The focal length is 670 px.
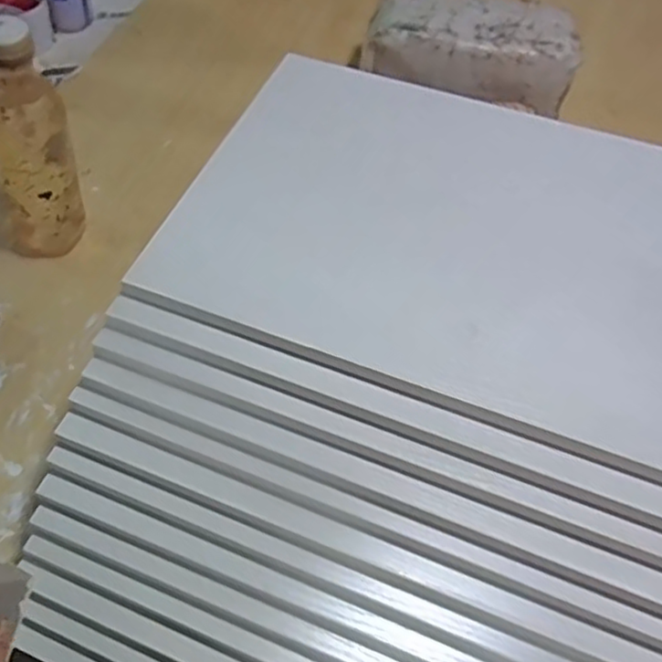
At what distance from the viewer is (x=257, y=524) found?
1.312ft

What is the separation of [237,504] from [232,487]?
0.01 meters

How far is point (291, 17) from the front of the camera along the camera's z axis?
950 millimetres

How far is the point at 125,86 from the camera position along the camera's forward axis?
0.81 m

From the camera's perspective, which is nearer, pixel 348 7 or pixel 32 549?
pixel 32 549

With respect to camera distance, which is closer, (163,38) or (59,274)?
(59,274)

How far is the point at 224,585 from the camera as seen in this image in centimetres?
39.8

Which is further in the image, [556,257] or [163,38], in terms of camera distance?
[163,38]

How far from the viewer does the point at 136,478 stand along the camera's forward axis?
1.338 feet

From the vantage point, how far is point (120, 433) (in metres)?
0.41

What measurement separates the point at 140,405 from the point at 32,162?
0.26 metres

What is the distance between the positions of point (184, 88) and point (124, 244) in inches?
10.50

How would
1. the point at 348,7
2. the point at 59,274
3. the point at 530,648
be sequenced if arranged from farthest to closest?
the point at 348,7 → the point at 59,274 → the point at 530,648

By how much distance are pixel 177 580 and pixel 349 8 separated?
836mm

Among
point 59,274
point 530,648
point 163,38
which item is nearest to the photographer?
point 530,648

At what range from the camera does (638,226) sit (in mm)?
508

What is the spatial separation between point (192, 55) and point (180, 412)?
0.62 metres

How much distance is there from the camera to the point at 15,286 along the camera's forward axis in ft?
1.96

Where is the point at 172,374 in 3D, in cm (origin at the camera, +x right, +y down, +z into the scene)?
(-10.1, 2.9, 41.2)

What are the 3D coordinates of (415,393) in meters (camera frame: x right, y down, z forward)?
(0.048, 0.039, 0.404)

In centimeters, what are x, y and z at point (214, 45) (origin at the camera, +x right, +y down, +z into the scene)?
(-15.5, -36.1, 88.6)

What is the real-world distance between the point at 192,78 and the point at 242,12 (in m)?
0.17

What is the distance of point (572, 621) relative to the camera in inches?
14.94
